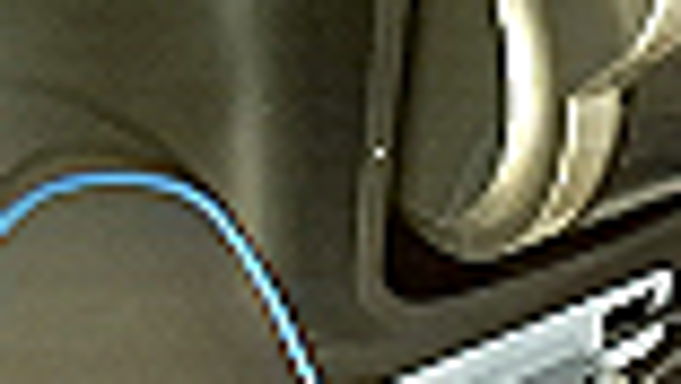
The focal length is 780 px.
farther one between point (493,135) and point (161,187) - Point (161,187)
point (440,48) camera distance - 8.7 inches
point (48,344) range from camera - 9.9 inches
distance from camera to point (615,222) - 13.7 inches
